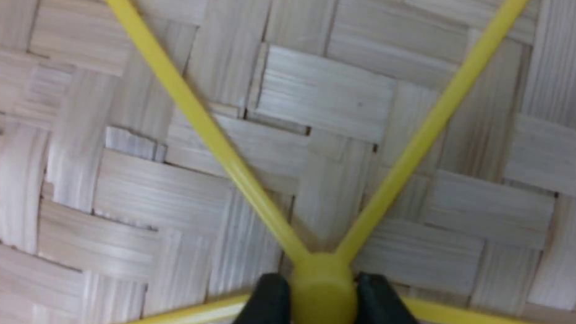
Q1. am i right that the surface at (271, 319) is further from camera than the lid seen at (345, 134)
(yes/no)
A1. no

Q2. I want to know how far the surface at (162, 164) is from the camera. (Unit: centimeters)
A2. 13 centimeters from the camera.

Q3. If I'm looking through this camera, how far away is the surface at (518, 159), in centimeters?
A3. Looks like 13 centimeters.

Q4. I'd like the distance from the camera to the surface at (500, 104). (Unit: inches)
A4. Around 5 inches.

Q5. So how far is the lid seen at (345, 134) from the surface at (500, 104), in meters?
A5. The distance is about 0.04 meters.

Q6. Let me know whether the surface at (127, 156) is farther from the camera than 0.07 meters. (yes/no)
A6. yes

